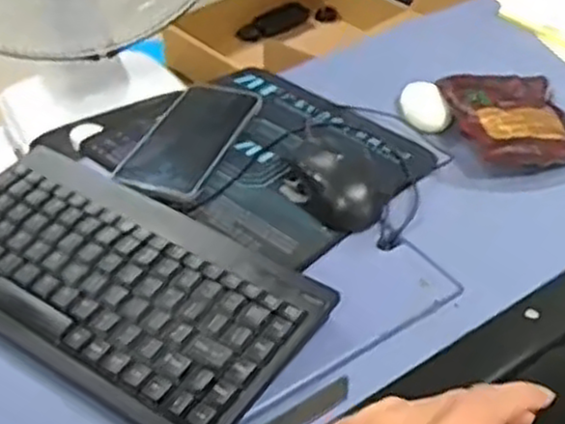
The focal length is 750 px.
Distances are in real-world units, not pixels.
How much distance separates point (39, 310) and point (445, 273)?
28.5 cm

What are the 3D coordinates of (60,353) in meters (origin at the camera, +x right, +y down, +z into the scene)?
(-0.137, 0.088, 0.474)

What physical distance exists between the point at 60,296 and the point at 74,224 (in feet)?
0.232

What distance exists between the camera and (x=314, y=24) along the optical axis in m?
1.498

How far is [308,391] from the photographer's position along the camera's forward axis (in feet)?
1.551

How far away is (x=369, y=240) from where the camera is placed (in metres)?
0.584

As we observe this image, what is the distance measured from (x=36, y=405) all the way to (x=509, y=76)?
1.827 ft

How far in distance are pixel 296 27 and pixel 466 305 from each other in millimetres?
1052

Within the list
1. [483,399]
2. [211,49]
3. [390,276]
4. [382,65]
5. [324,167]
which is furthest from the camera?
[211,49]

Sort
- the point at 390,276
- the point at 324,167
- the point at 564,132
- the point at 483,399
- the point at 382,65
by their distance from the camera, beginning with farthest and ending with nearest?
the point at 382,65, the point at 564,132, the point at 324,167, the point at 390,276, the point at 483,399

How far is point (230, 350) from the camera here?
468mm

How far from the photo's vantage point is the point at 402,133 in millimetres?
705

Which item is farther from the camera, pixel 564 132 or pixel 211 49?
pixel 211 49

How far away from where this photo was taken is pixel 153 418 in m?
0.441

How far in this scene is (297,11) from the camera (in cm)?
146.7

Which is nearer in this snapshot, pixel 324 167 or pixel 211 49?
pixel 324 167

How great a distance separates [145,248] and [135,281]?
0.095ft

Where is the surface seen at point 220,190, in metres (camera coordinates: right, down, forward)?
(-0.051, -0.018, 0.626)

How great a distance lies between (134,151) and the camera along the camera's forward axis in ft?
2.164

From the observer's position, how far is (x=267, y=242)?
0.576 meters

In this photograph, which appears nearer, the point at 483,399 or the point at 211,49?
the point at 483,399

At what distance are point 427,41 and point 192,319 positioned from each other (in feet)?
1.573

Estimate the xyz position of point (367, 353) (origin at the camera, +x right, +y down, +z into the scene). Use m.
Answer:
(0.057, 0.093, 0.498)
